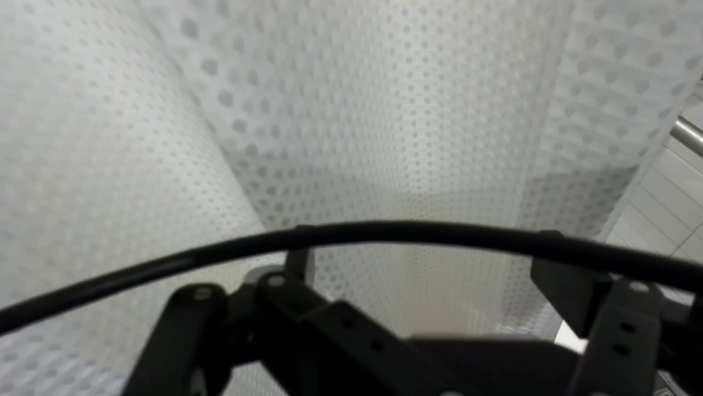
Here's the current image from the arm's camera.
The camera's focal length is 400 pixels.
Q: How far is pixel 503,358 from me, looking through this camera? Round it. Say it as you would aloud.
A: Nine centimetres
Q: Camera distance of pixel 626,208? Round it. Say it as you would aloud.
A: One hundred twenty-two centimetres
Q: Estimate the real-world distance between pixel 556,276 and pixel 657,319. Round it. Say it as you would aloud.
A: Five centimetres
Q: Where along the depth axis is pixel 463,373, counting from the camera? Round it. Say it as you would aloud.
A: Eight centimetres
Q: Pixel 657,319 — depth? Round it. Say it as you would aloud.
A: Ten centimetres
